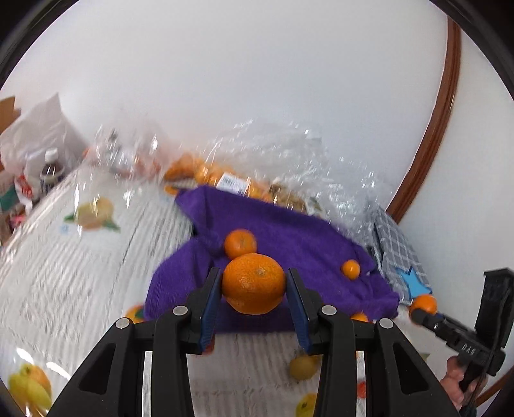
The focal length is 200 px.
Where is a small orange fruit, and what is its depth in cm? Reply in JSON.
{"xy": [254, 278], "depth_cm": 10.3}
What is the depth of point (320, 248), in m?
0.355
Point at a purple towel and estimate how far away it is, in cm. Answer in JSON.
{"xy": [302, 242], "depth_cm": 34.1}
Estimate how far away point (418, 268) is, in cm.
41.3
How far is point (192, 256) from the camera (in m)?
0.181
